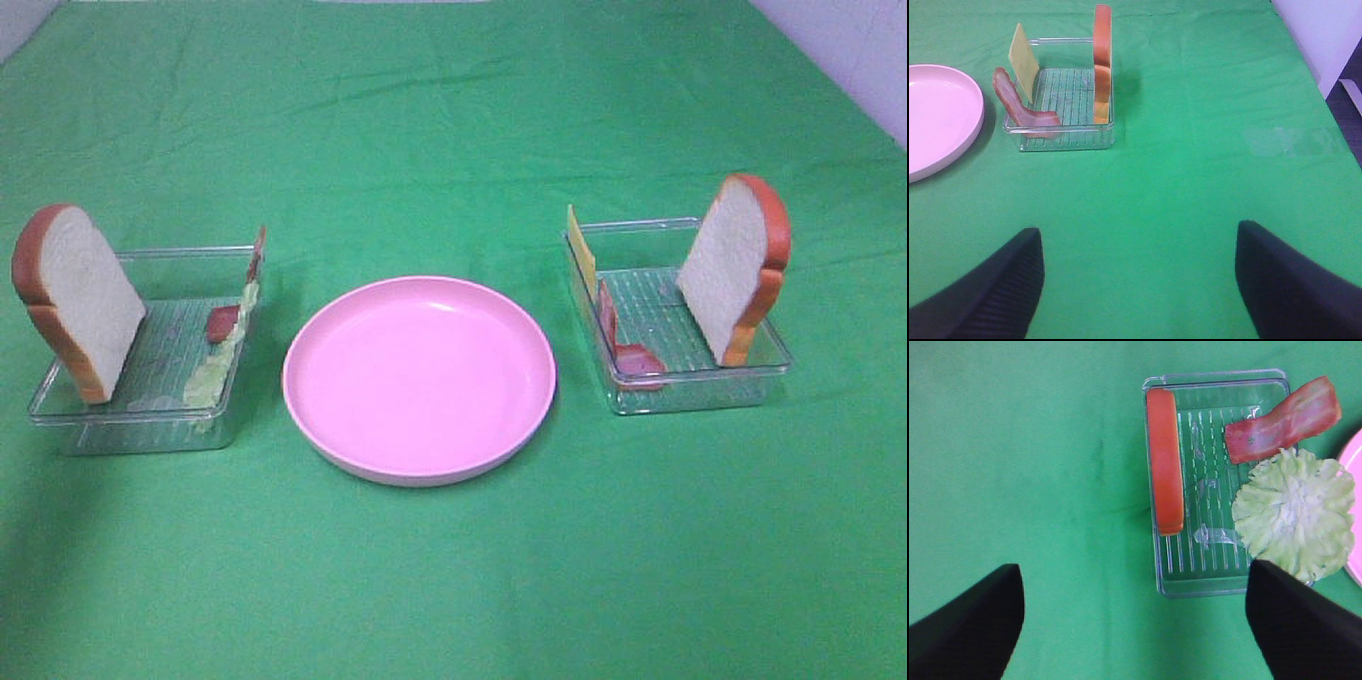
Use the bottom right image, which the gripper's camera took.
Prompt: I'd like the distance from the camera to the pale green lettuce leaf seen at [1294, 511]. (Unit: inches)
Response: about 12.3 inches

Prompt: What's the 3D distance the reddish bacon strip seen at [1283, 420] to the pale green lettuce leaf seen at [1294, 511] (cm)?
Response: about 8.4 centimetres

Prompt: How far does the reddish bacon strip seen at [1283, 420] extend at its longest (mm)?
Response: about 106 millimetres

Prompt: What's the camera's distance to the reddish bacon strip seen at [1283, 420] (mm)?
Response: about 321 millimetres

